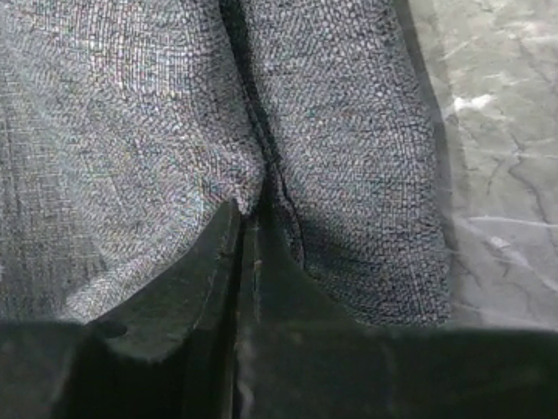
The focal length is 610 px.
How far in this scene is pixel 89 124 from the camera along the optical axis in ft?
0.536

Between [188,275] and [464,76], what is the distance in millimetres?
62

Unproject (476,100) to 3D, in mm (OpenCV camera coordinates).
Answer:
(37, -21, 113)

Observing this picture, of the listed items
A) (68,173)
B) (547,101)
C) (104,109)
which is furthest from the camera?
(68,173)

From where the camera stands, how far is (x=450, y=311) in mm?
137

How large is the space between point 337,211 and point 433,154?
0.024m

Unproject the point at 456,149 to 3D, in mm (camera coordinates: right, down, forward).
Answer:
(35, -12, 121)

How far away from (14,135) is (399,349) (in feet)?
0.568

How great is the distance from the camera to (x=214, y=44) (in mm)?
121

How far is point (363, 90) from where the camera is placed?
11.5 centimetres

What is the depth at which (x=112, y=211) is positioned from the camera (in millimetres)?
177

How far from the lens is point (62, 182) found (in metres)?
0.183

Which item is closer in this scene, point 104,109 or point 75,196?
point 104,109

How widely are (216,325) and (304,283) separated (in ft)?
0.063

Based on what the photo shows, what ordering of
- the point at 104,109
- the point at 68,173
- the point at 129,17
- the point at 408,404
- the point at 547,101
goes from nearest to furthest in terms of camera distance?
1. the point at 408,404
2. the point at 547,101
3. the point at 129,17
4. the point at 104,109
5. the point at 68,173

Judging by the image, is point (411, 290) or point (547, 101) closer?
point (547, 101)

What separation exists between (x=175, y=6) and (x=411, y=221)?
64 mm

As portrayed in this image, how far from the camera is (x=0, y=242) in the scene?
0.635 ft

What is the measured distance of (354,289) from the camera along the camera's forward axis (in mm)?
138

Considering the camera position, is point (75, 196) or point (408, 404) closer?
point (408, 404)

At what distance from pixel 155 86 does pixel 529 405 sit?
110 millimetres

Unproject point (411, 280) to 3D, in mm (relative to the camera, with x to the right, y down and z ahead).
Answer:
(28, 15, 132)

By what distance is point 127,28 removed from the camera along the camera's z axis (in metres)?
0.129
